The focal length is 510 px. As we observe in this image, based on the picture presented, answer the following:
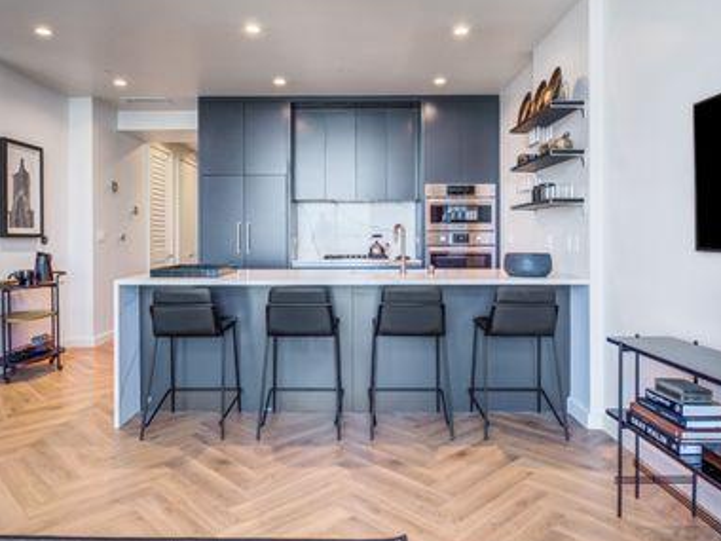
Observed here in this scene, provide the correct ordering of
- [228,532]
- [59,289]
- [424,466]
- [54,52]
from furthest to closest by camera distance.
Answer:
[59,289] → [54,52] → [424,466] → [228,532]

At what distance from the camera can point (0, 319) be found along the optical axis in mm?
4437

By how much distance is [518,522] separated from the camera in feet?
7.32

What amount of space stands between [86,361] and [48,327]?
0.64 m

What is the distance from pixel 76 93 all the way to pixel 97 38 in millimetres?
1888

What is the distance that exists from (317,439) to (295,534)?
95cm

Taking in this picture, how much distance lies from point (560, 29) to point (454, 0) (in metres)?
0.89

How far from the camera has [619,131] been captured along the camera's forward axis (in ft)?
9.47

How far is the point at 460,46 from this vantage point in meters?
3.99

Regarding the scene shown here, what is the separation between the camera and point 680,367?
6.13ft

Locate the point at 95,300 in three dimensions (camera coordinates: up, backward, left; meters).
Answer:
(-0.32, -5.64, 2.96)

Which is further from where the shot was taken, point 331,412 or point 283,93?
point 283,93

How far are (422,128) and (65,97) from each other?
3.91 m

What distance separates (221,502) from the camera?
2.38 metres

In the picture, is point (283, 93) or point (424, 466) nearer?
point (424, 466)

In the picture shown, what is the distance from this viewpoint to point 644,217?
2687 mm

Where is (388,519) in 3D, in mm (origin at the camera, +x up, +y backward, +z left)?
(-1058, -2243, -116)

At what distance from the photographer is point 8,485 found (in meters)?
2.53

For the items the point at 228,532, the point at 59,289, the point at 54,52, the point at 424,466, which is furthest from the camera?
the point at 59,289

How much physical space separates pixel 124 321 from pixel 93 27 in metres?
2.14

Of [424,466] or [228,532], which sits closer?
[228,532]

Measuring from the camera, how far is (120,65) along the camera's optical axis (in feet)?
14.4

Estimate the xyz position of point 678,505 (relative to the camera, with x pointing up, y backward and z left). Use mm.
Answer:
(-1052, -2372, -1432)
